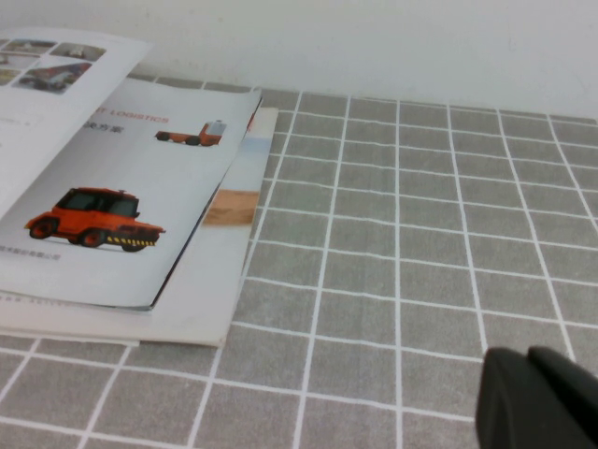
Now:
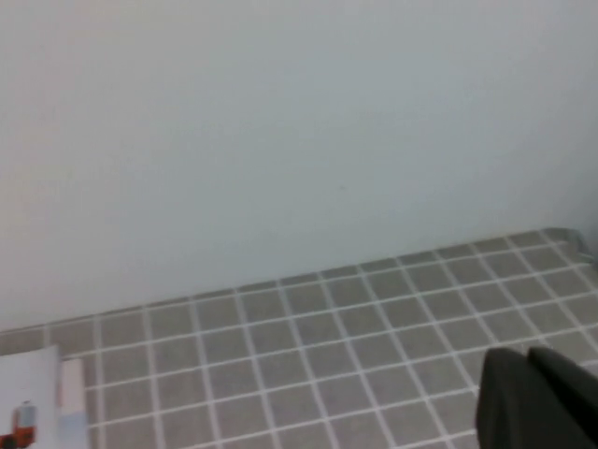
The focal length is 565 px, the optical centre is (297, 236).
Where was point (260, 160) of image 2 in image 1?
out of view
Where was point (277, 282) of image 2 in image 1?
[497, 110]
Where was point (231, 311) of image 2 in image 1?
[438, 117]
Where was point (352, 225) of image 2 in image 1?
out of view
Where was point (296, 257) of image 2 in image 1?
[525, 82]
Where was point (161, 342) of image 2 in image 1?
[357, 121]
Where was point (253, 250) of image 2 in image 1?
[481, 54]
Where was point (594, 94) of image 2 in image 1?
out of view
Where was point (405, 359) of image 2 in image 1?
out of view
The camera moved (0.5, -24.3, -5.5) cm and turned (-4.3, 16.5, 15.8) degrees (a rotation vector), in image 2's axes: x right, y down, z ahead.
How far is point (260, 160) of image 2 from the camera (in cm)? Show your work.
Same point in image 1: out of view, so can't triangulate
Depth by eye ≈ 50.6 cm
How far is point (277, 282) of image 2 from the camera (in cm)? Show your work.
Same point in image 1: (497, 110)
Lens distortion: small
Corrected for the turn = (497, 110) rotated by (4.3, -16.5, -15.8) degrees = (285, 45)
Shift in y = 45 − 282 = -237 px
Pixels from centre = 45 − 236 = -191 px
Depth = (focal length × move down − pixels from centre × move ahead) / shift = (565 × (-24.3) − (-191) × (-5.5)) / (-237) = (-13729.5 − 1050.5) / (-237) = -14780 / (-237) = 62.4 cm
